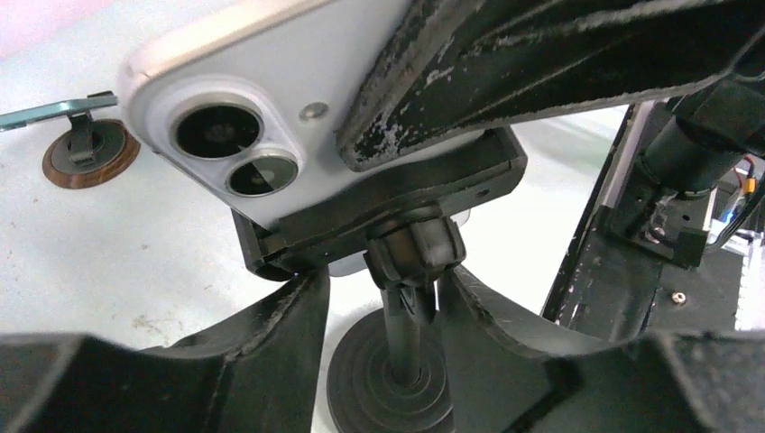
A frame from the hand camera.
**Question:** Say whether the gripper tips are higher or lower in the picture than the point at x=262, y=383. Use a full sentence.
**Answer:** In the picture, the gripper tips appear higher than the point at x=262, y=383.

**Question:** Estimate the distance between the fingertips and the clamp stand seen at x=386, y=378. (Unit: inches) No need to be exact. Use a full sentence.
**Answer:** Distance from the claw tips to the clamp stand seen at x=386, y=378 is estimated at 7 inches.

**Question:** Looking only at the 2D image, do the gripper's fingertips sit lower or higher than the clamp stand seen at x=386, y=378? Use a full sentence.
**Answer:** In the 2D image, the gripper's fingertips appear higher than the clamp stand seen at x=386, y=378.

